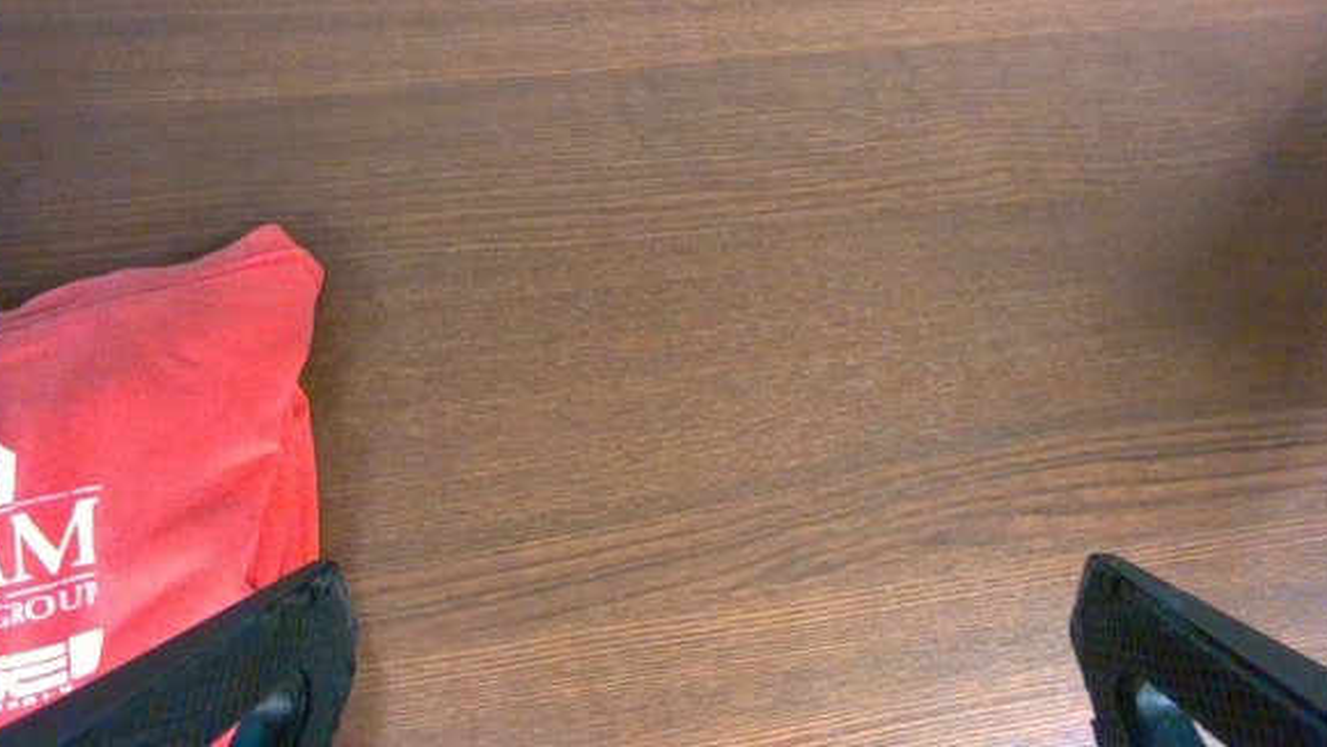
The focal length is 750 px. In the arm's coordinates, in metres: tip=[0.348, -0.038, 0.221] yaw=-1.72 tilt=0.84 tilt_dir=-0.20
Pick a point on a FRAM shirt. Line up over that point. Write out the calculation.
FRAM shirt: at (150, 450)
Going straight down, the gripper lands at: (681, 623)
Gap right in the picture ≈ -0.204 m
Gap up in the picture ≈ 0.058 m
Picture right, in the arm's axes = (cos(yaw), sin(yaw)) = (cos(-1.72), sin(-1.72)) = (-0.149, -0.989)
Picture up, in the arm's axes = (-sin(yaw), cos(yaw)) = (0.989, -0.149)
Move = gap right × picture right + gap up × picture up = -0.204 × (-0.149, -0.989) + 0.058 × (0.989, -0.149) = (0.088, 0.193) m
New position = tip + move = (0.348, -0.038) + (0.088, 0.193) = (0.436, 0.155) m
Length of the move = √(0.088² + 0.193²) = 0.212 m
Already lined up (within 0.02 m)? 0.212 ≥ 0.02, so no
